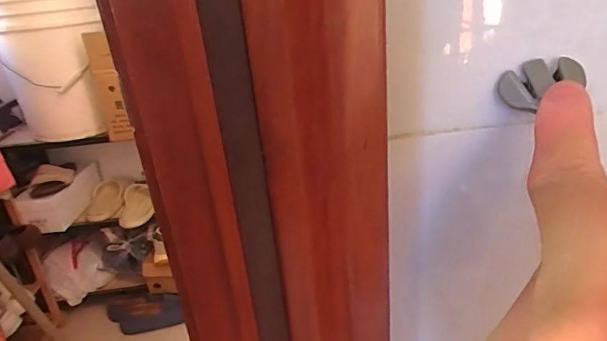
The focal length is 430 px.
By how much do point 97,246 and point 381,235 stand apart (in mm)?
1473

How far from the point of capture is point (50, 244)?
129.6cm

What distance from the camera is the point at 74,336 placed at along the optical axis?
1.370 m

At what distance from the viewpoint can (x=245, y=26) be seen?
14.1 centimetres

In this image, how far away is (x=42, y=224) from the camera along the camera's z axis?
1232mm

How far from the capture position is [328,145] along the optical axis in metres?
0.157

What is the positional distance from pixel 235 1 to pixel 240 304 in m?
0.127

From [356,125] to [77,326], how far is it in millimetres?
1541

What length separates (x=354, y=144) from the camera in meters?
0.156

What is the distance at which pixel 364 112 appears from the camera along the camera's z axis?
5.93 inches

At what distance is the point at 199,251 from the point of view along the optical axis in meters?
0.184

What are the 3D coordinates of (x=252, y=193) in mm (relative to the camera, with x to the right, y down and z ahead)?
(-20, 9, 168)

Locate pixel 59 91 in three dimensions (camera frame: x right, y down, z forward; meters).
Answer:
(-0.592, -0.193, 1.033)

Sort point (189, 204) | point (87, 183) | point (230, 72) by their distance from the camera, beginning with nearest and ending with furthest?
point (230, 72)
point (189, 204)
point (87, 183)

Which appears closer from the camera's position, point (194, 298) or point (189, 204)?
point (189, 204)

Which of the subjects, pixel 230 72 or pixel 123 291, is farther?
pixel 123 291

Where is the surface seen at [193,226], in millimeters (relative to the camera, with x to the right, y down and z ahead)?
(-46, 23, 176)

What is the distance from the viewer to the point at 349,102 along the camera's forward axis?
5.87 inches

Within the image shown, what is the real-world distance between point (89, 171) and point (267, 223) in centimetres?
153.8

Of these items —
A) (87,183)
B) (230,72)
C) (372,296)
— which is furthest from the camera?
(87,183)

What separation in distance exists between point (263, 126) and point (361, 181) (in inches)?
1.70

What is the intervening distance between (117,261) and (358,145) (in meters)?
1.522

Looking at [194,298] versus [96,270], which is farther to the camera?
[96,270]
